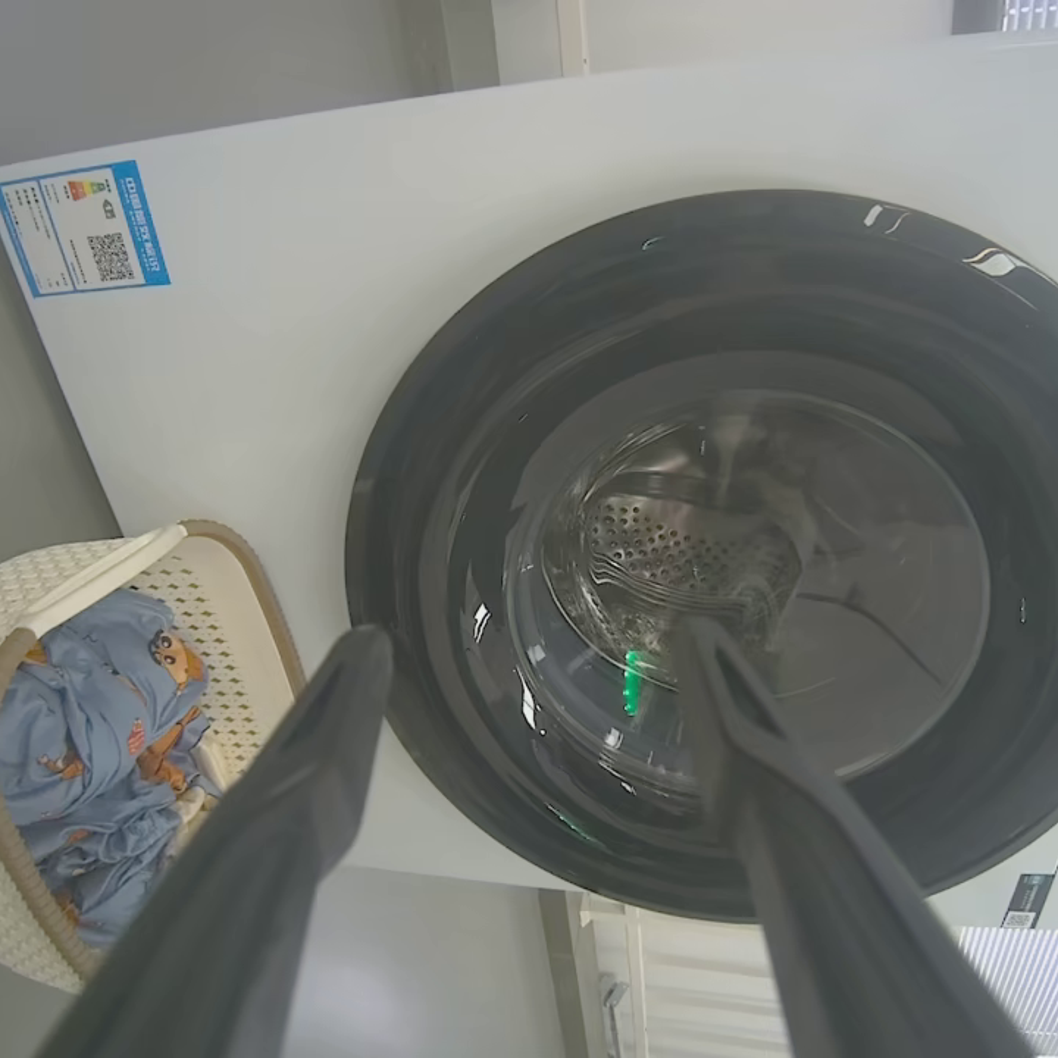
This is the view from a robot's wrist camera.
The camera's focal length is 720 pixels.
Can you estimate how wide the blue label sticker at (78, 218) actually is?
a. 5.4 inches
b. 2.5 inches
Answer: b
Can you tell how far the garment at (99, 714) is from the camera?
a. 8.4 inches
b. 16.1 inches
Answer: b
